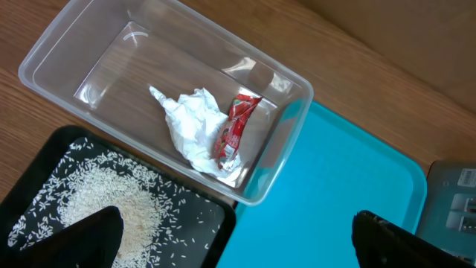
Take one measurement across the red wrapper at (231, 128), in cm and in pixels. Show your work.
Actual size ≈ 3.1 cm
Endpoints: (223, 125), (241, 133)
Apparent size = √((241 − 223)² + (133 − 125)²) = 20 px
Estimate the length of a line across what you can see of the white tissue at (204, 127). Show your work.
Actual size ≈ 8.8 cm
Endpoints: (173, 142), (227, 118)
Apparent size = √((227 − 173)² + (142 − 118)²) = 59 px
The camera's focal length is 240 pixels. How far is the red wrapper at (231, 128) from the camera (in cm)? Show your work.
Distance from the camera = focal length × actual size / apparent size = 240 × 3.1 / 20 = 37.2 cm
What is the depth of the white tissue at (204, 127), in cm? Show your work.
Distance from the camera = focal length × actual size / apparent size = 240 × 8.8 / 59 = 35.8 cm
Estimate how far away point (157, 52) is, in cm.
39.2
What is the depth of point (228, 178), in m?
0.377
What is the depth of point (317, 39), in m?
0.462
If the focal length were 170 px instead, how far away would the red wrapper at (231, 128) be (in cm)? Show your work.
Distance from the camera = focal length × actual size / apparent size = 170 × 3.1 / 20 = 26.4 cm
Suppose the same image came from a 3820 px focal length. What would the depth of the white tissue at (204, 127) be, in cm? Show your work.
Distance from the camera = focal length × actual size / apparent size = 3820 × 8.8 / 59 = 569.8 cm
